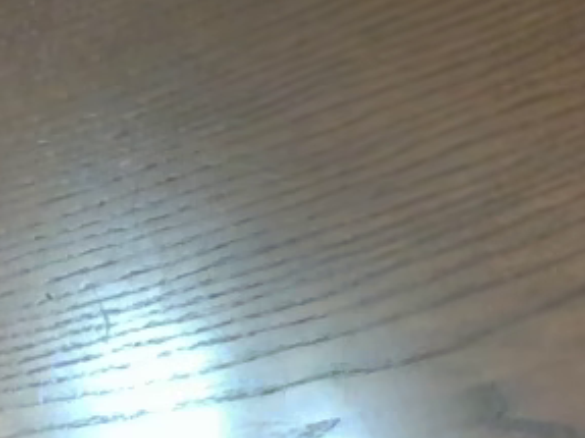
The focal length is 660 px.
(1) What's the camera's distance to the surface at (200, 357)? (in centimetres) A rough figure will do.
Solution: 23
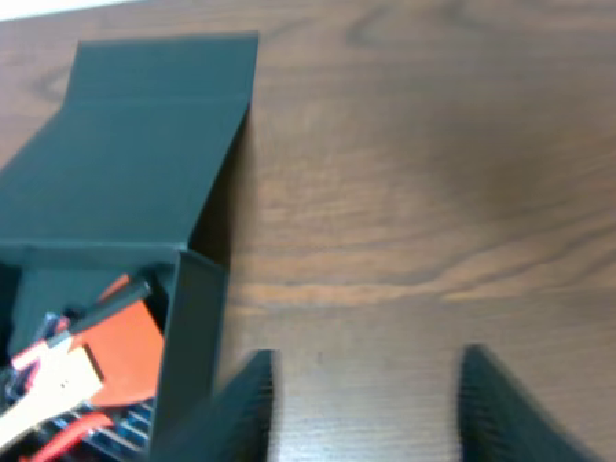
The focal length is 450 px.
(2) What's the camera's distance to the surface at (580, 234)? (in centimetres) A rough figure will do.
Solution: 33
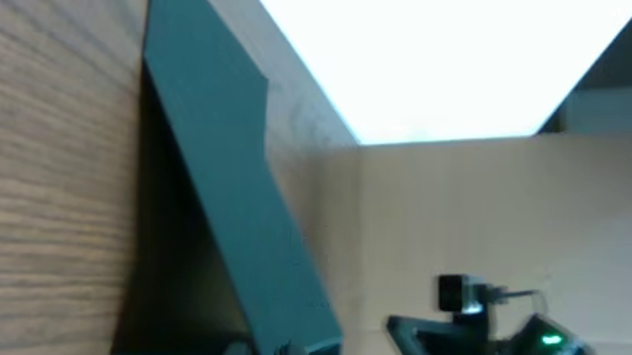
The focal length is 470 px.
(3) What's the camera's distance to the surface at (313, 48)? (in centimetres) A rough figure will do.
Solution: 59
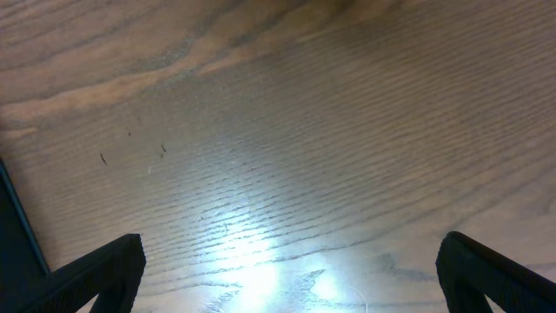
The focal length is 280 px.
(4) What's the camera's distance to the surface at (440, 189)? (in centimetres) A rough figure will do.
Solution: 22
